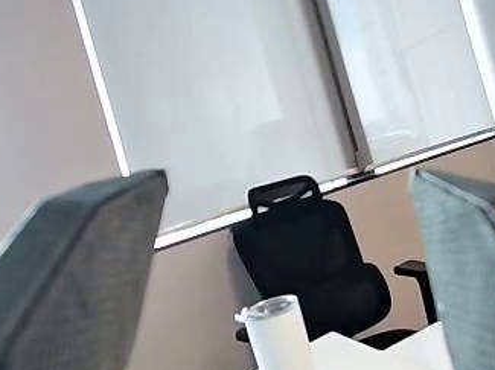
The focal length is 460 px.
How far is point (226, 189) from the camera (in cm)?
192.0
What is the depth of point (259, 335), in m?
0.660
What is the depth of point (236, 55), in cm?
198.9
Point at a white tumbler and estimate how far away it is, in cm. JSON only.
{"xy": [273, 322], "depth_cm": 65.4}
